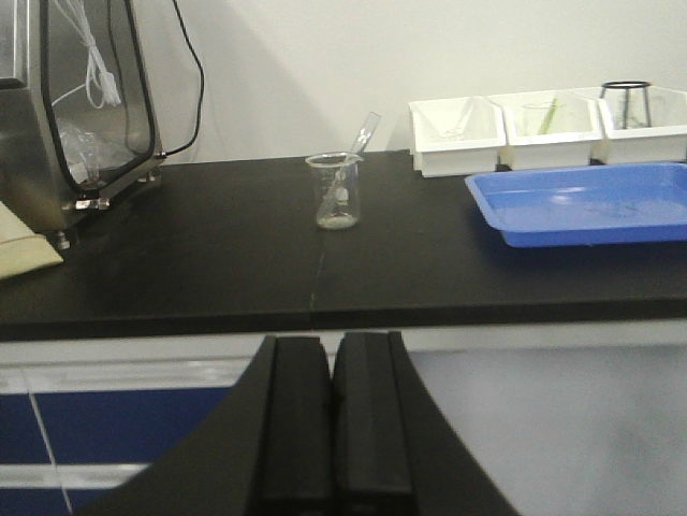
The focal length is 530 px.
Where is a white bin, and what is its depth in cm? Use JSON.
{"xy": [466, 123], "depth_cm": 112.5}
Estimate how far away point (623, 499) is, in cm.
106.4
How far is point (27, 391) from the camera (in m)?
0.636
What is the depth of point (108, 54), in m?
0.977
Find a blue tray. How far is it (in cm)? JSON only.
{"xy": [604, 203], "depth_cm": 75.8}
